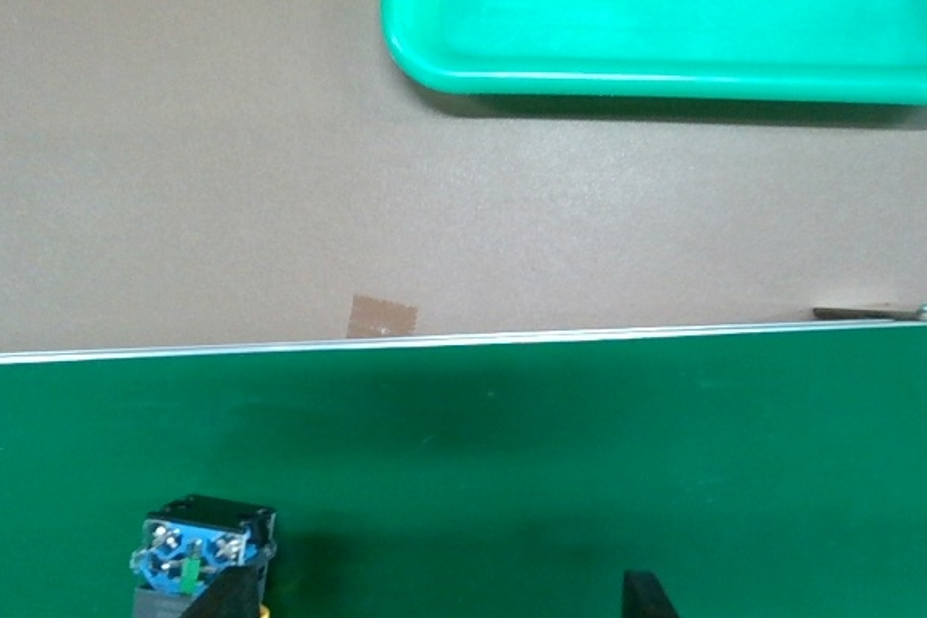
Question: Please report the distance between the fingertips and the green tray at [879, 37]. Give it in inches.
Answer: 10.8 inches

